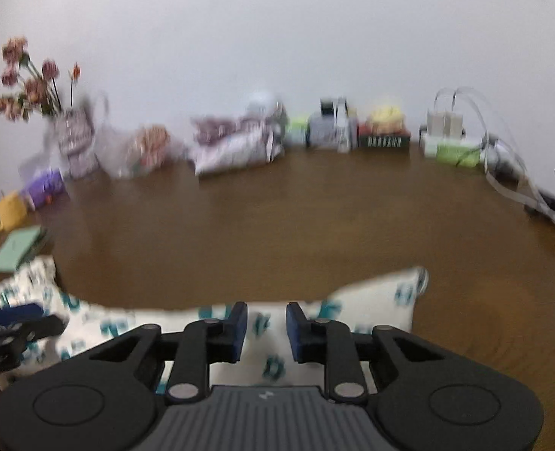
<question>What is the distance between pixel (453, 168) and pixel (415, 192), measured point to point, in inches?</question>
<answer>6.1 inches</answer>
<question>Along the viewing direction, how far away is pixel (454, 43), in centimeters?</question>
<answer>44.1 centimeters</answer>
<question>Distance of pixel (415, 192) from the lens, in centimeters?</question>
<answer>37.1 centimeters</answer>
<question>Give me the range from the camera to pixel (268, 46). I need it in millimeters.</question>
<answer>568 millimeters</answer>
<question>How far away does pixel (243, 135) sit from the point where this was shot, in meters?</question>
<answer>0.508 meters</answer>
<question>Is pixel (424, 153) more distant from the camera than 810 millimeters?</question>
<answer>no</answer>
